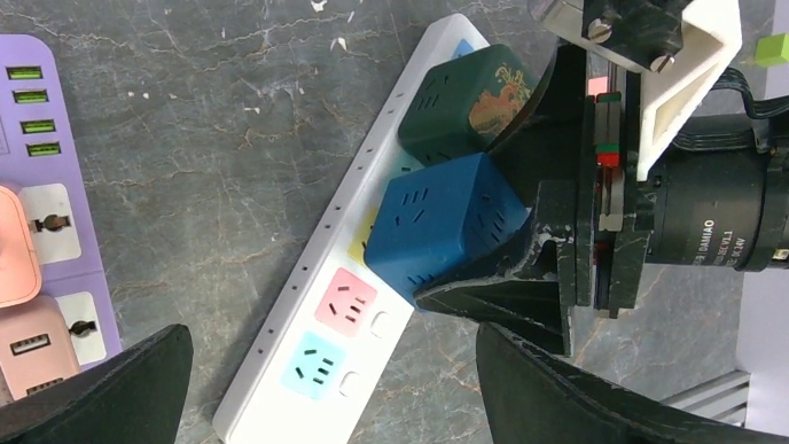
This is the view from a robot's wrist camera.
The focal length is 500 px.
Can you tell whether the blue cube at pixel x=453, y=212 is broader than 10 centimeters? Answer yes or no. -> No
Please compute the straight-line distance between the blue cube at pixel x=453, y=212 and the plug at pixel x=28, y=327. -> 18 centimeters
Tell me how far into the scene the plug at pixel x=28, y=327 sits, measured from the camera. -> 18 centimeters
